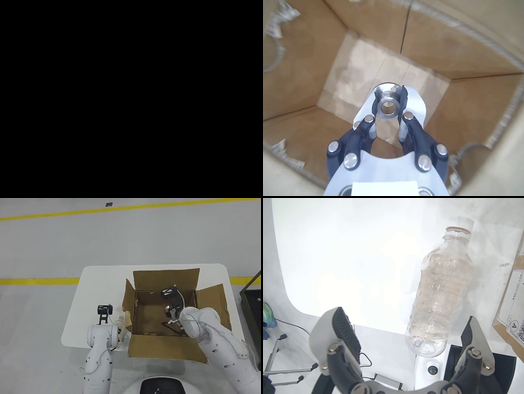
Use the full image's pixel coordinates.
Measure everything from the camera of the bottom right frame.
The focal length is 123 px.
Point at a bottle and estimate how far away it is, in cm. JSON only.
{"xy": [440, 295], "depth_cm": 15.0}
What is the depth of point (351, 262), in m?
0.22
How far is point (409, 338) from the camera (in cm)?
18.2
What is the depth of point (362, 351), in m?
1.13
